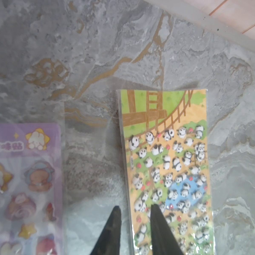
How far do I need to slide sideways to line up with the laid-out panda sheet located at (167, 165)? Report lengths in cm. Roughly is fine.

right: 3 cm

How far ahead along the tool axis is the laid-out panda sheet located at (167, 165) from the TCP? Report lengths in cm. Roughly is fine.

4 cm

